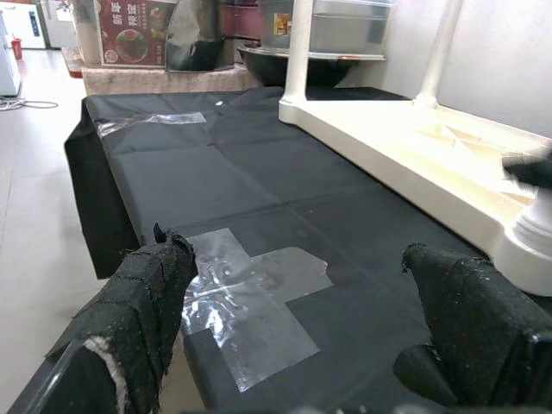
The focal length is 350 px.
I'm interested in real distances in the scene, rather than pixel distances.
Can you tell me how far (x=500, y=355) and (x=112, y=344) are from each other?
71 mm

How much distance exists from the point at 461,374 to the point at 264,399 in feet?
0.41

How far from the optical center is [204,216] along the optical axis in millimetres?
329

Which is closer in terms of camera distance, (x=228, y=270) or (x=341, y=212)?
(x=228, y=270)

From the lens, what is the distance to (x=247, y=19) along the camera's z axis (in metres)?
1.12

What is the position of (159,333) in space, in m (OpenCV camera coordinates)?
(-0.027, 0.028, 0.078)

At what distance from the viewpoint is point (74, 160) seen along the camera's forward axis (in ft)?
2.45

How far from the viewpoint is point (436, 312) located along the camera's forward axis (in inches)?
3.46

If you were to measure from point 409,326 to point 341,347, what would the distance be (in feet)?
0.17

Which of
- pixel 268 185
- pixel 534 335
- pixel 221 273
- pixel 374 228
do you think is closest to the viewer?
pixel 534 335

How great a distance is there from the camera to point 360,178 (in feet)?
1.44

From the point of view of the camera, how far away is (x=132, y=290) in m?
0.07

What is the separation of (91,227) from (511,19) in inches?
41.08

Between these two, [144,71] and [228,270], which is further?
[144,71]

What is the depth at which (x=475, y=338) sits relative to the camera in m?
0.07

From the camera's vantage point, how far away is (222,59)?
115.7cm

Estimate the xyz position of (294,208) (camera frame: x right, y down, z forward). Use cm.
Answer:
(1.5, 0.0, 35.7)

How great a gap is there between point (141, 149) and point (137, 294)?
42.8cm

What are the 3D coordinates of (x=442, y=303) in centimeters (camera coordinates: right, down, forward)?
(4.0, 2.3, 8.6)

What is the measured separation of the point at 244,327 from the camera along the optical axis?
0.22 metres

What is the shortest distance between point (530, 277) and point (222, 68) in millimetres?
1088

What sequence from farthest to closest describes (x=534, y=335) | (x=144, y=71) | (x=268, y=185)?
(x=144, y=71) → (x=268, y=185) → (x=534, y=335)

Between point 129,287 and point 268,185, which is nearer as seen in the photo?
point 129,287
